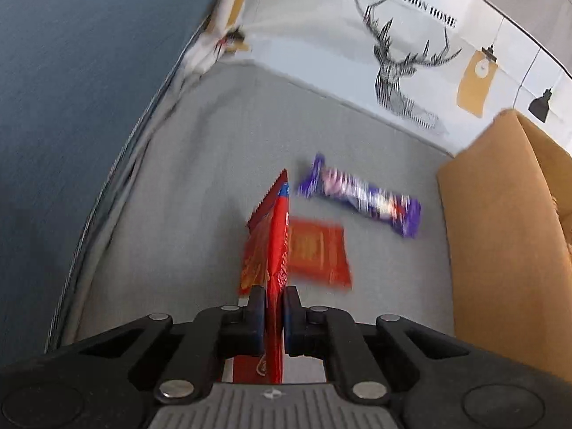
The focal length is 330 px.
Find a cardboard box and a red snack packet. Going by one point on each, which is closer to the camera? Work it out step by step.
Cardboard box: pixel (515, 292), depth ≈ 20.6 cm
Red snack packet: pixel (317, 255), depth ≈ 23.9 cm
Depths: 20.6 < 23.9
Closer to the camera: cardboard box
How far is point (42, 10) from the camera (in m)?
0.096
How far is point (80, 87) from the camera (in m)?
0.124
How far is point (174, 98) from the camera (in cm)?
28.0
